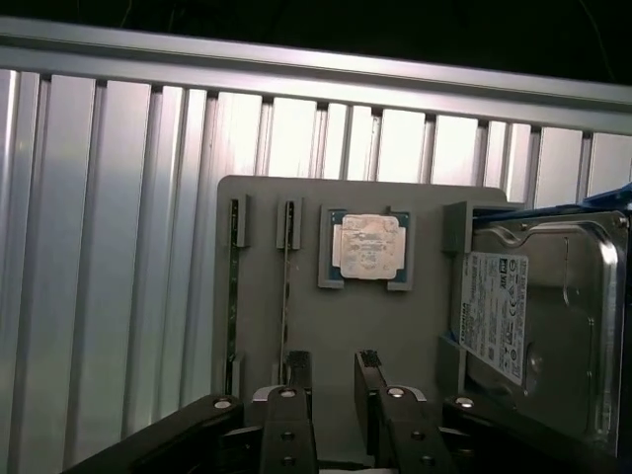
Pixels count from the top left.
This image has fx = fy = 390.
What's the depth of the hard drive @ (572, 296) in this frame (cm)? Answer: 15.1
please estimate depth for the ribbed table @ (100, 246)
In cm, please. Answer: 27.7
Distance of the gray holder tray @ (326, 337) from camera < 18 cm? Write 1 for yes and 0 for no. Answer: 0
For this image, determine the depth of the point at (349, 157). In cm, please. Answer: 28.2
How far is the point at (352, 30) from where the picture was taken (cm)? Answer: 107.4
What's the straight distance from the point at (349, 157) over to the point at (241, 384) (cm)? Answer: 17.6
